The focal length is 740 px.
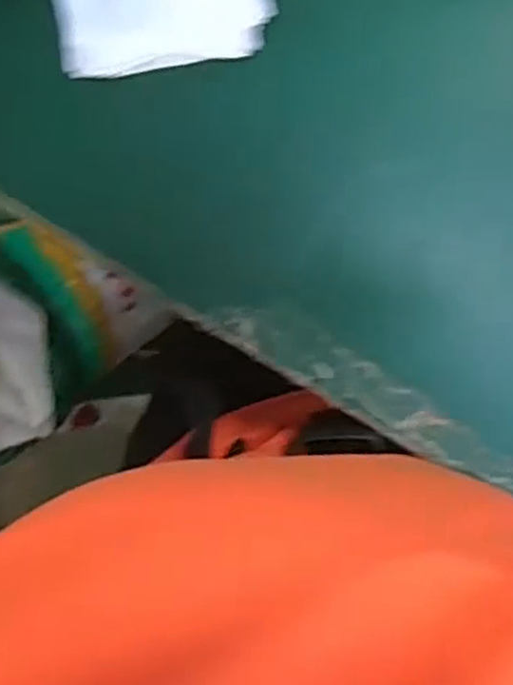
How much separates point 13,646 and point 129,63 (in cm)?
22.9

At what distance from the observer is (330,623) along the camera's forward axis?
18.0cm

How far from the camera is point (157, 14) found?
296 millimetres

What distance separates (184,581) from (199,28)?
218 millimetres

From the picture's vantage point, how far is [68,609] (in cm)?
16.9

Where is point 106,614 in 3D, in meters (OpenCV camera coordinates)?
(-0.032, 0.058, 0.168)

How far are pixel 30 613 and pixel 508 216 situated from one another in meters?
0.237

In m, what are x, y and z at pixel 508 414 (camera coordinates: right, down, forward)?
(0.107, 0.030, 0.312)

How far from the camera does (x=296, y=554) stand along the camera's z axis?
7.62 inches

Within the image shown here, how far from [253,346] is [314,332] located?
0.087 ft

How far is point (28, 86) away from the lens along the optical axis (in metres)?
0.316

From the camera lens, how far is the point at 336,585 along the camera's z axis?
0.620ft

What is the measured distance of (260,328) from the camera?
310 millimetres

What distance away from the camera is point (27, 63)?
313 millimetres

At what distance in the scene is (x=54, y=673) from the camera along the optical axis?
156 mm

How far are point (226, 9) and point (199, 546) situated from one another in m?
0.212

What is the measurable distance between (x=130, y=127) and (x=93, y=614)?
0.728ft

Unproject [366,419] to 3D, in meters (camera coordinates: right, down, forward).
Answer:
(0.046, 0.031, 0.307)
